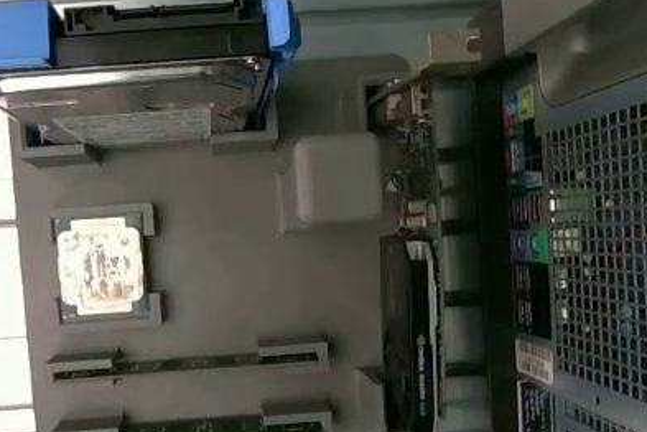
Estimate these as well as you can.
The range from the camera to the square silver processor chip at [97, 248] is thirty-three centimetres.
The square silver processor chip at [97, 248] is roughly four centimetres across.
